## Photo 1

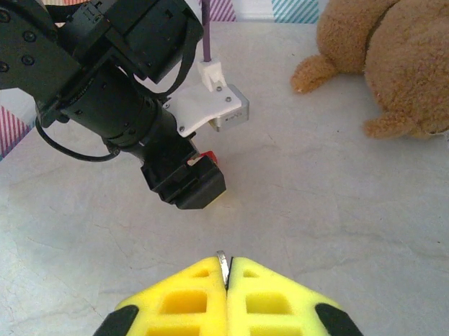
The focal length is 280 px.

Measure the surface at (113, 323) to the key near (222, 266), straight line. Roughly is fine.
around 34 millimeters

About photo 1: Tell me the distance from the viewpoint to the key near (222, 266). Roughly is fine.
around 83 millimeters

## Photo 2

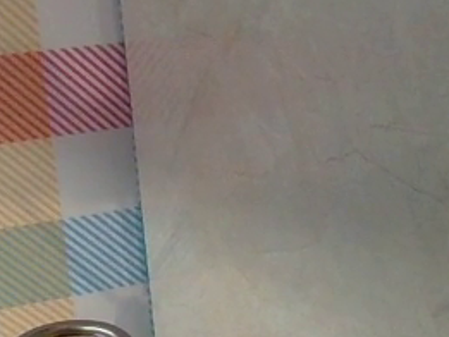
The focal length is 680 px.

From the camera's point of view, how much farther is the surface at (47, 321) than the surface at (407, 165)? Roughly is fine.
around 389 millimeters

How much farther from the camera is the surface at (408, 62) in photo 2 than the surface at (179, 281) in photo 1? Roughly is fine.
235 millimeters

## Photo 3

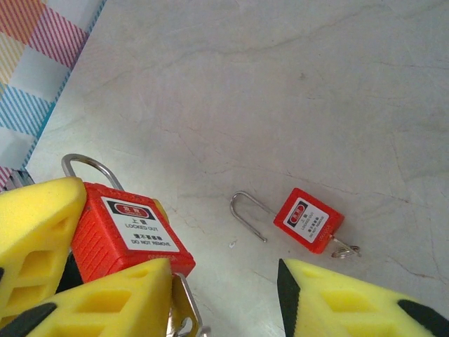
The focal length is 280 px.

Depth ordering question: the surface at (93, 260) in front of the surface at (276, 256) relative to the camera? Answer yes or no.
yes

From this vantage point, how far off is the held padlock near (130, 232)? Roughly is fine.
around 100 millimeters

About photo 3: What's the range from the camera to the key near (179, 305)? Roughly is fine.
around 94 millimeters

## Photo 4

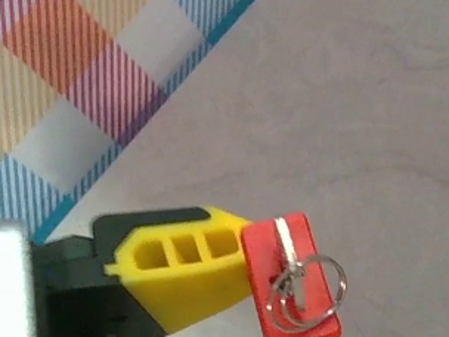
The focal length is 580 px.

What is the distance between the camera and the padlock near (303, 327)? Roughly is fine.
around 153 millimeters

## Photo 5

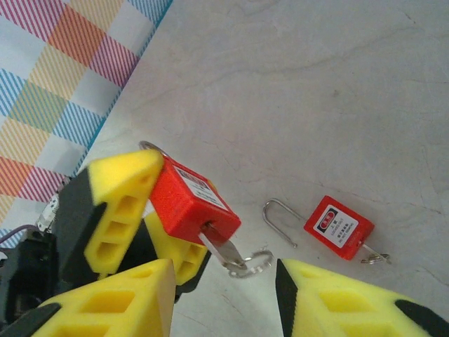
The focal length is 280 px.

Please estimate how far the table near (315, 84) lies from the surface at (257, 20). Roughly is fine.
around 173 millimeters

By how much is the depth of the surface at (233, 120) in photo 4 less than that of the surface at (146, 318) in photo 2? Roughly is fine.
151 millimeters

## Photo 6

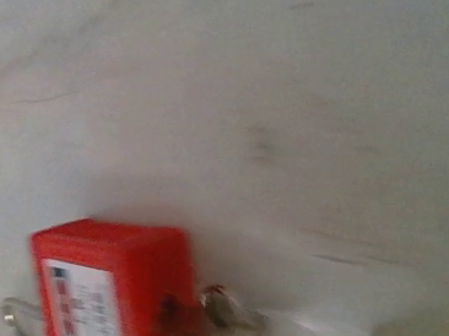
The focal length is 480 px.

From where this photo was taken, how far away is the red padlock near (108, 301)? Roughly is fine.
around 109 millimeters

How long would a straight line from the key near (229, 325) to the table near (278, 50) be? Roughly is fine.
around 61 millimeters

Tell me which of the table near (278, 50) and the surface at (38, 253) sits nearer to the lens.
the table near (278, 50)

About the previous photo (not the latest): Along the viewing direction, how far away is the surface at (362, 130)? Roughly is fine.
around 271 millimeters

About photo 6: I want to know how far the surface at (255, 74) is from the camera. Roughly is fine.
around 100 millimeters

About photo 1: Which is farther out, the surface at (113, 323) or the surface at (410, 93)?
the surface at (410, 93)

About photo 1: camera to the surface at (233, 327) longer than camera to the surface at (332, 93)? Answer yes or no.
no

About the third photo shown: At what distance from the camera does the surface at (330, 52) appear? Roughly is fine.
around 274 millimeters

